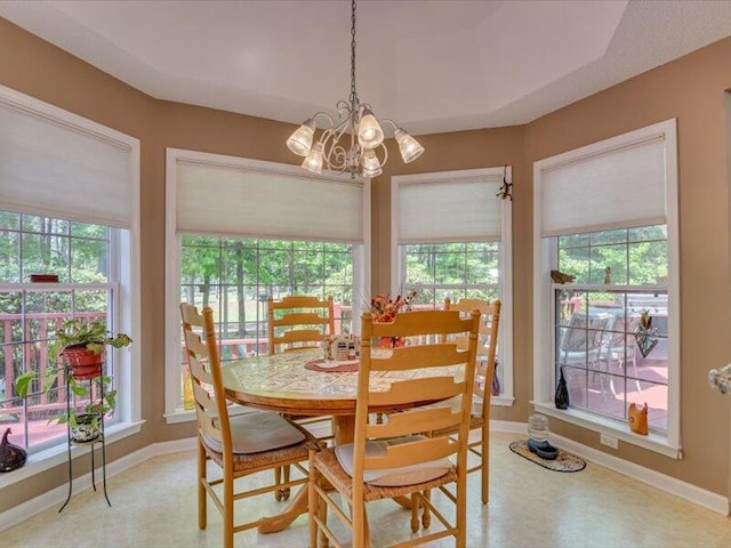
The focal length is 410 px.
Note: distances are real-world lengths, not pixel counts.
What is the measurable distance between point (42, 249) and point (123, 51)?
125cm

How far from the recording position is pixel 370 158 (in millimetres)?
2195

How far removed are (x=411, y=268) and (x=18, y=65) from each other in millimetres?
2926

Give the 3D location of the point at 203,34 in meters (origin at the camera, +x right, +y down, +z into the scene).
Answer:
(-1.02, -1.52, 2.58)

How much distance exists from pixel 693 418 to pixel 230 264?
3.21m

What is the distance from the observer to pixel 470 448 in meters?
2.54

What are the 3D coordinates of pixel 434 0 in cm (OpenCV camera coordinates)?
(44, -173, 257)

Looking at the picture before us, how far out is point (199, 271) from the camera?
3137 mm

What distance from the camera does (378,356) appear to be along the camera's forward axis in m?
2.32

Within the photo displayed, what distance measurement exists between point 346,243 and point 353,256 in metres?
0.16

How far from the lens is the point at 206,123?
3.09 meters

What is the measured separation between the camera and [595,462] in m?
2.77

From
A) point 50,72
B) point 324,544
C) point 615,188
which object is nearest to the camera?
point 324,544

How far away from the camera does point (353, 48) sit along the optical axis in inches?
86.9

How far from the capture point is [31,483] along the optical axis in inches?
85.3

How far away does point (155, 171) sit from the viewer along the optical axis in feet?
9.57

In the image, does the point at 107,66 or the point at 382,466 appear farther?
the point at 107,66

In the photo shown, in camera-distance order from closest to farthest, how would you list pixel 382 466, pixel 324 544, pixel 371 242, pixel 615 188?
pixel 382 466 < pixel 324 544 < pixel 615 188 < pixel 371 242

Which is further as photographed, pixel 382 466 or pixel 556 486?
pixel 556 486

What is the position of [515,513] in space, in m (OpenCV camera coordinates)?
(0.80, 1.27, 2.17)

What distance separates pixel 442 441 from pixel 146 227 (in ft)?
8.00

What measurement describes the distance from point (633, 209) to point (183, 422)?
345cm
